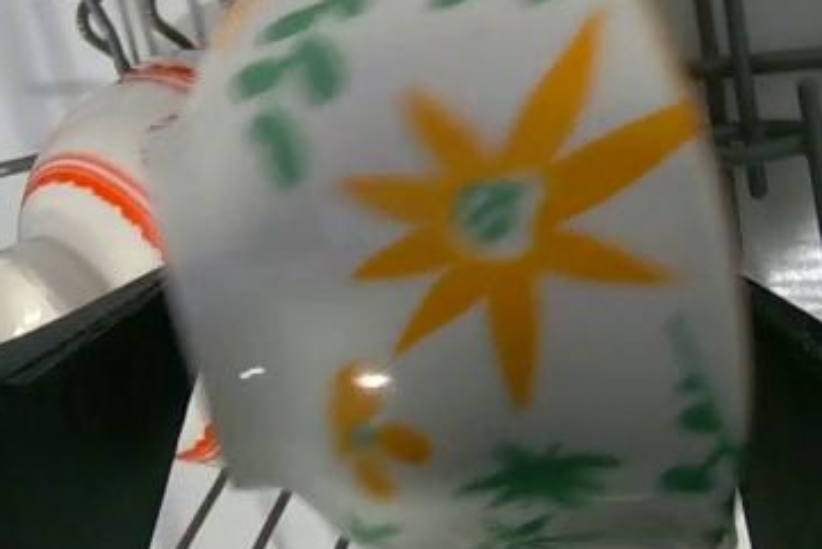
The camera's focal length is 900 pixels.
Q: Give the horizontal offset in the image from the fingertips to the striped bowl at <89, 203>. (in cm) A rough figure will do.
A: 8 cm to the left
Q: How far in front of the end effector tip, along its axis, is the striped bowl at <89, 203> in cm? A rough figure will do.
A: 4 cm
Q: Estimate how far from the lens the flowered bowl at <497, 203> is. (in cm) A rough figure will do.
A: 10 cm
